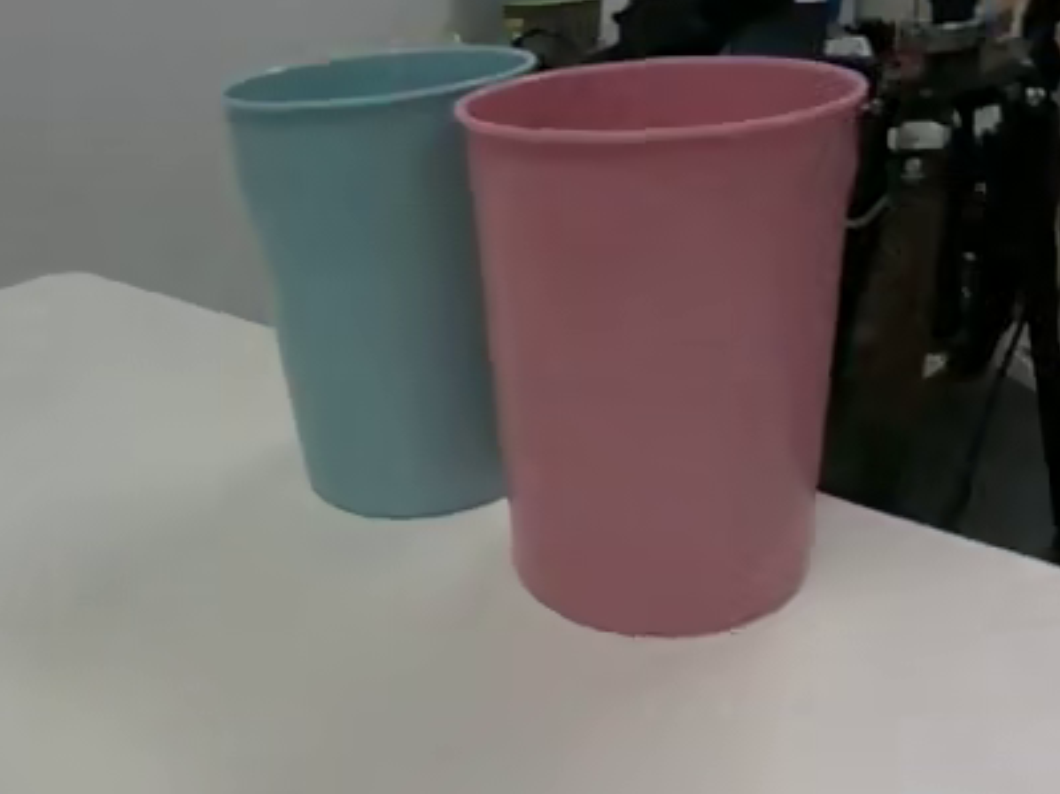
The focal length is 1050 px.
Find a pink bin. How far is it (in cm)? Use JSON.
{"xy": [660, 362], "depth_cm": 40.3}
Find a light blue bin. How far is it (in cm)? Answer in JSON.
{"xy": [386, 309], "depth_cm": 51.9}
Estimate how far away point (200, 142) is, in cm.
167.0
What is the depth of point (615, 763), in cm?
41.3
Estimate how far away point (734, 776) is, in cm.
40.2
